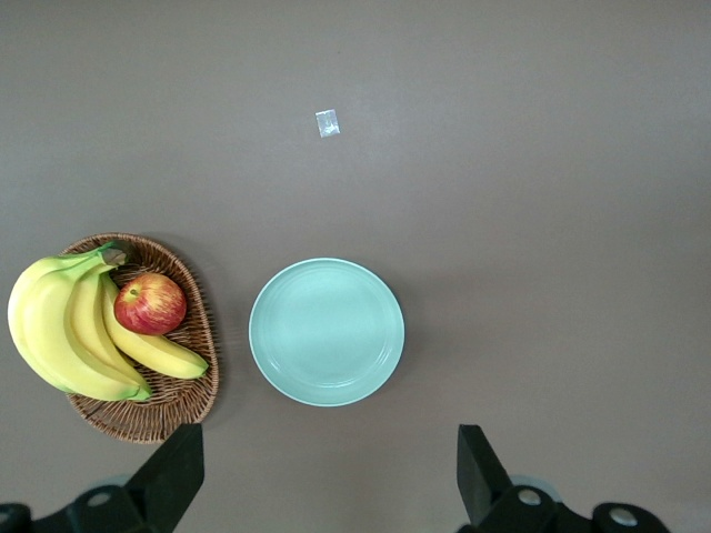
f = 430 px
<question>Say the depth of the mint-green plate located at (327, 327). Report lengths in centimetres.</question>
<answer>57.1cm</answer>
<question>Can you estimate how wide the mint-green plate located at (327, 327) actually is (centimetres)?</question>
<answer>19.8cm</answer>
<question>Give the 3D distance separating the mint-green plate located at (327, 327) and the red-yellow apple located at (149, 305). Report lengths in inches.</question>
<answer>8.5in</answer>
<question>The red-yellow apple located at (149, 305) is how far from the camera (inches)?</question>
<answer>19.6in</answer>
